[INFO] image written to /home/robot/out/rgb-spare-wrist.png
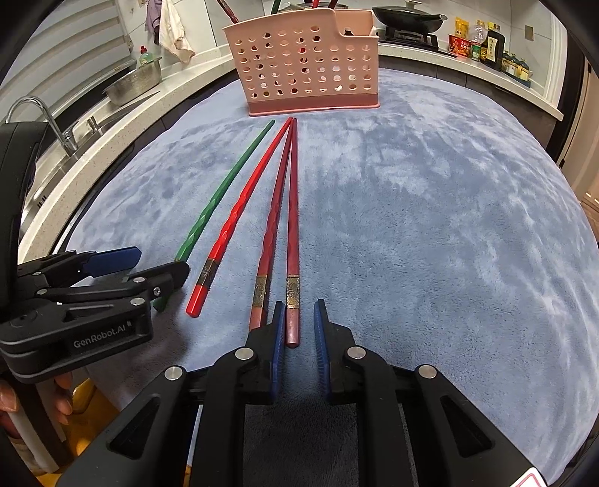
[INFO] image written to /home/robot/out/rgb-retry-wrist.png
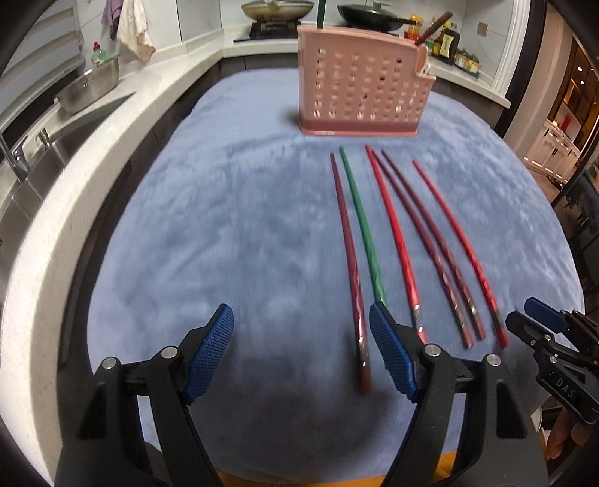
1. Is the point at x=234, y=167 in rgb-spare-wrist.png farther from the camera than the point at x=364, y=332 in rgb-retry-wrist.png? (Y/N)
Y.
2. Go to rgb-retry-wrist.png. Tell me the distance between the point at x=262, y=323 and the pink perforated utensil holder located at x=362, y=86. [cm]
27.4
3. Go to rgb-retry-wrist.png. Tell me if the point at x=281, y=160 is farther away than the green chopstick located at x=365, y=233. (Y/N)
Y.
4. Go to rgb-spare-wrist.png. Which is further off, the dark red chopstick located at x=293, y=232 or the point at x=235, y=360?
dark red chopstick located at x=293, y=232
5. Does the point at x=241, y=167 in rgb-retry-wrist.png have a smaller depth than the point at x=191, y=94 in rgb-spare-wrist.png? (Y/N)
Y.
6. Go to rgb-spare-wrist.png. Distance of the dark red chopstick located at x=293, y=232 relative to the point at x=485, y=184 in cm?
17.7
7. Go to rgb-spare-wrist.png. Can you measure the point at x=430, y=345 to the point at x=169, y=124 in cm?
60.3
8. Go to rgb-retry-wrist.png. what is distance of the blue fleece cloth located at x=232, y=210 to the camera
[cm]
20.4
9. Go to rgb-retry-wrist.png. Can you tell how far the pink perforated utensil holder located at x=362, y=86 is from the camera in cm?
22.4
